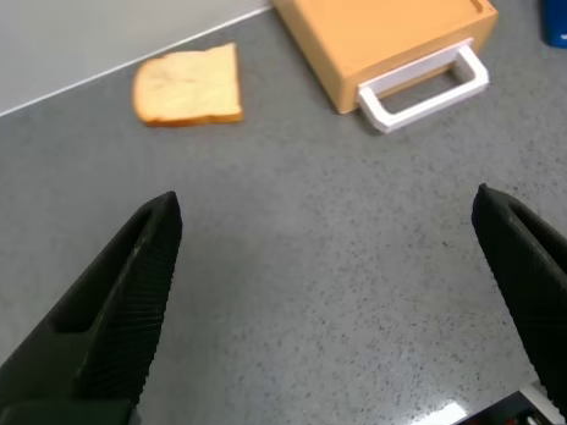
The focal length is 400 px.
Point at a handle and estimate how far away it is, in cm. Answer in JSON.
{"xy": [389, 121], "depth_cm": 43.6}
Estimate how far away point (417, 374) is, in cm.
39.0
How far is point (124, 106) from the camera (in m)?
0.509
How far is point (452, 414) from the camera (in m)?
0.377
